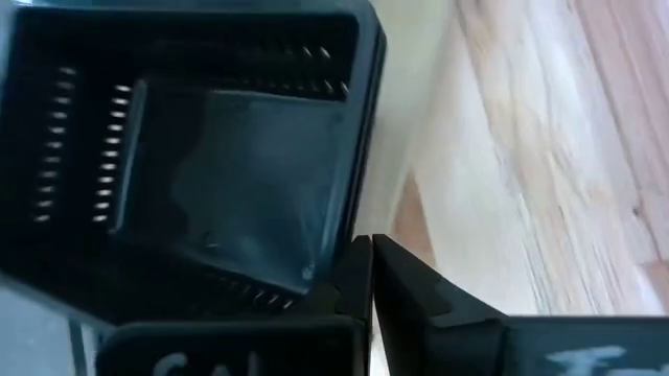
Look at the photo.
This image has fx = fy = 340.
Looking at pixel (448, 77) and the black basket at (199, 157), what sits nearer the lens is pixel (448, 77).
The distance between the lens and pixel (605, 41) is 154mm.
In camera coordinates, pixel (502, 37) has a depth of 171mm.
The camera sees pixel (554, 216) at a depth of 156mm.
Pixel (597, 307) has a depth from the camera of 148mm.
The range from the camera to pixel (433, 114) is 181mm.
